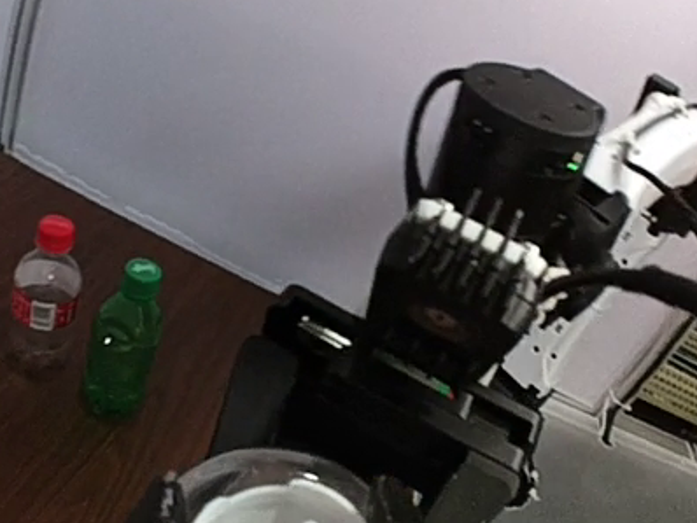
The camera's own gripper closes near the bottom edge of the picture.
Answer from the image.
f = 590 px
Q: Ignoring left-right and up-down, how far ahead of the fingers along the gripper's axis is the green cap near (142, 271)?
A: roughly 323mm
Q: Is the red cap near (56, 228) on the left or right of the gripper as seen in the photo?
A: left
Q: How much space is there between your fingertips and the red-capped bottle near (49, 278)?
A: roughly 423mm
Q: Give the straight-line distance between the green bottle near (126, 324) and the tool tip.
A: roughly 386mm
